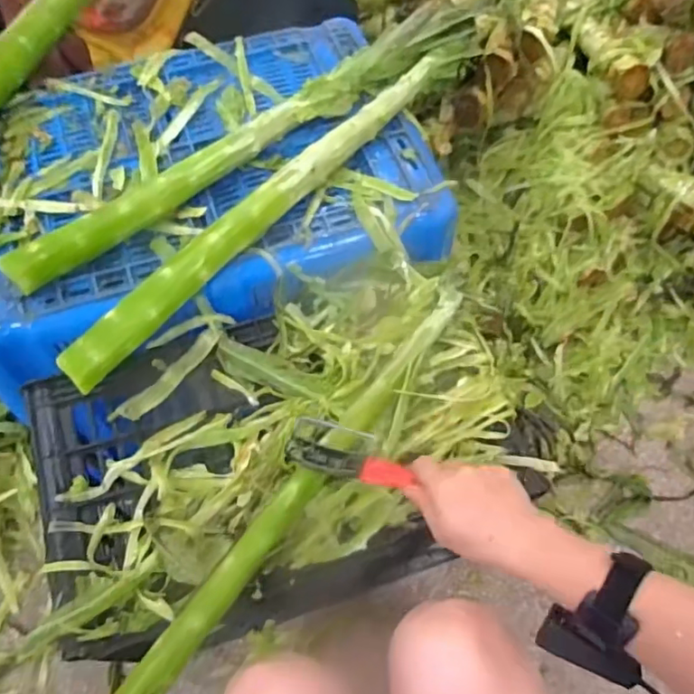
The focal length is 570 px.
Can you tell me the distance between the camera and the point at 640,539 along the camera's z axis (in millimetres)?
843

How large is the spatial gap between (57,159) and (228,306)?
0.287 metres

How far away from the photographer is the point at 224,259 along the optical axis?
2.048 ft

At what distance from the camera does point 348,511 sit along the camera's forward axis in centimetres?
54.5

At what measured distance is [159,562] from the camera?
1.624ft

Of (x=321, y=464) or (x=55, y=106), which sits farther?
(x=55, y=106)

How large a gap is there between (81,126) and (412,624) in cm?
69.9

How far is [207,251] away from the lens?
23.61 inches

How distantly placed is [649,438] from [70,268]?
88.5 cm

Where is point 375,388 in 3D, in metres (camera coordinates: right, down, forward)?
(0.028, 0.046, 0.575)

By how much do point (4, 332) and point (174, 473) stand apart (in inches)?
9.24

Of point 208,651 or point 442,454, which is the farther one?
point 208,651

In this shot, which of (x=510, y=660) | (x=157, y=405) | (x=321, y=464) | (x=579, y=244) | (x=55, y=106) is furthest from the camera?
(x=579, y=244)

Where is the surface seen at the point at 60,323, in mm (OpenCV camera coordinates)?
(-305, -20, 606)

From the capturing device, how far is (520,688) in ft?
1.293

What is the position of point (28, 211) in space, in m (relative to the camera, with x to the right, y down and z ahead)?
(-0.364, -0.148, 0.667)

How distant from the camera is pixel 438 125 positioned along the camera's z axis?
946mm

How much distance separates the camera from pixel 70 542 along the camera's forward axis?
20.12 inches

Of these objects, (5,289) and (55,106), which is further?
(55,106)

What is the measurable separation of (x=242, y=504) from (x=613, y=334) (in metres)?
0.769

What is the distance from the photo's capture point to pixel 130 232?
648 mm

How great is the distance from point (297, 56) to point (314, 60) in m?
0.024

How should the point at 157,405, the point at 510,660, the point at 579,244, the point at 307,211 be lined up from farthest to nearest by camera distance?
1. the point at 579,244
2. the point at 307,211
3. the point at 157,405
4. the point at 510,660
